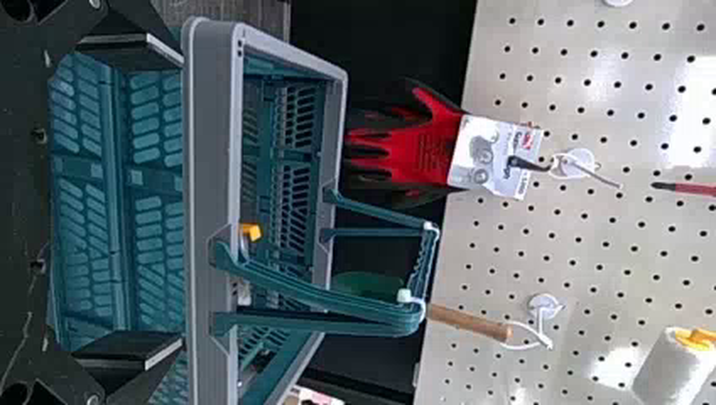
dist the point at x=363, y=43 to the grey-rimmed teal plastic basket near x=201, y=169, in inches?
14.6 inches
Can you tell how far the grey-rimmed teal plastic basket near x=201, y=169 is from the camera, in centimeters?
20.3 centimeters
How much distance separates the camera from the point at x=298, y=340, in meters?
0.413 meters
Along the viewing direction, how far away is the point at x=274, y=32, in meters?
0.518 meters
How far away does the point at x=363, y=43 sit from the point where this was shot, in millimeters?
500 millimeters
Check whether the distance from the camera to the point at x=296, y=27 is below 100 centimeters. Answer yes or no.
yes
